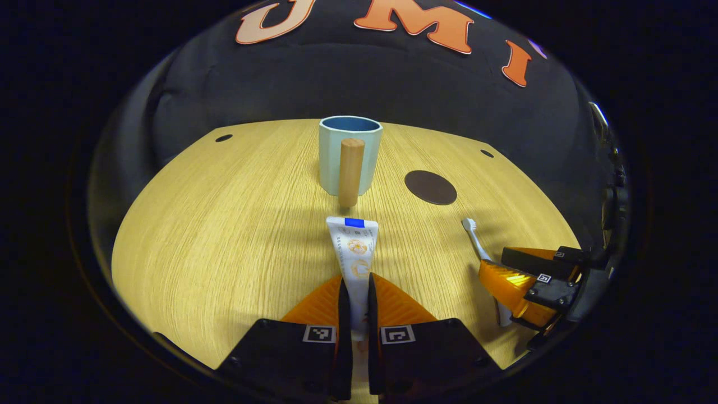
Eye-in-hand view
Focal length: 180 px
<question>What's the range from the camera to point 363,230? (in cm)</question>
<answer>Somewhere near 15.5 cm.</answer>
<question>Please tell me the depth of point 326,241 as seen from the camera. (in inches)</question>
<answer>That's 8.2 in.</answer>
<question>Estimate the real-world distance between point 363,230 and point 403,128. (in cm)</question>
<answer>51.1 cm</answer>
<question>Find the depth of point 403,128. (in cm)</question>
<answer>Depth: 52.6 cm.</answer>
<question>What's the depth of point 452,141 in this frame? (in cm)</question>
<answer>The camera is 51.3 cm from point 452,141.</answer>
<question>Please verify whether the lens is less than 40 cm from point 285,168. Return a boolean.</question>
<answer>True</answer>
